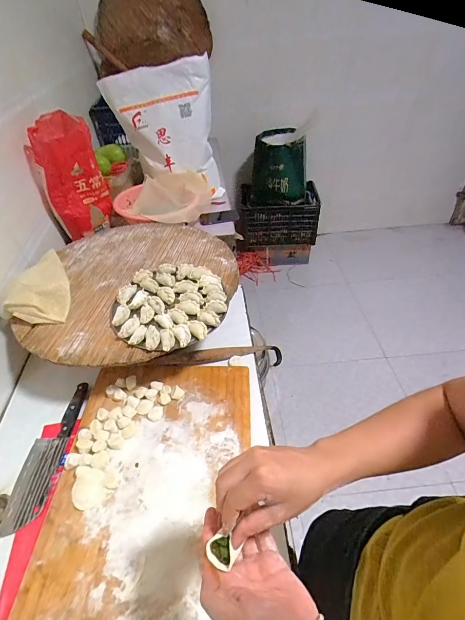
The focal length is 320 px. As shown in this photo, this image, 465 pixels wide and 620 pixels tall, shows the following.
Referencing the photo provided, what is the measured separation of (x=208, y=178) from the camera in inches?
52.61

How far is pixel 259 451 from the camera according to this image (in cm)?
32.4

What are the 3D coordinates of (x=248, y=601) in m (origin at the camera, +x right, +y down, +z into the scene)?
(0.013, 0.243, 0.267)

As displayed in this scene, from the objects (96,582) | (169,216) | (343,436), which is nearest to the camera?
(343,436)

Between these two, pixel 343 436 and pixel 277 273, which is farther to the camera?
pixel 277 273

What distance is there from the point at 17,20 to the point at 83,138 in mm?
807

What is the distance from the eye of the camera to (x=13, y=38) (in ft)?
4.22

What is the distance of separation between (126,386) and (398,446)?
58.7 cm

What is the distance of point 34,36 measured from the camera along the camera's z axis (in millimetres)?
1350

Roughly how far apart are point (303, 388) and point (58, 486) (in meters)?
1.17

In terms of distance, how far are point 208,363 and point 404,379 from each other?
46.58 inches

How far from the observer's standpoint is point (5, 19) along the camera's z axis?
4.247 ft

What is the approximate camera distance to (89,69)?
1.70m

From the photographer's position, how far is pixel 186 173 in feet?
4.16

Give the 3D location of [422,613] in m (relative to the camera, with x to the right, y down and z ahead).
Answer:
(0.170, 0.273, 0.288)

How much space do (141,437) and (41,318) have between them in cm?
34.2

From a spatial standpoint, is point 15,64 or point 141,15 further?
point 141,15

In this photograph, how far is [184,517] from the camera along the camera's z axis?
565mm

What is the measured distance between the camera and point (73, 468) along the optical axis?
0.62 metres

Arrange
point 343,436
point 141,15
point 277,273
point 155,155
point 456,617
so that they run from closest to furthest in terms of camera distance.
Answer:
1. point 456,617
2. point 343,436
3. point 155,155
4. point 141,15
5. point 277,273

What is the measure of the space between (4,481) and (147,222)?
31.17 inches

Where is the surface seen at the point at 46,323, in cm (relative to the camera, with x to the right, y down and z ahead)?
(-41.2, 2.9, 71.1)

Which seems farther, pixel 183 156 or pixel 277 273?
pixel 277 273
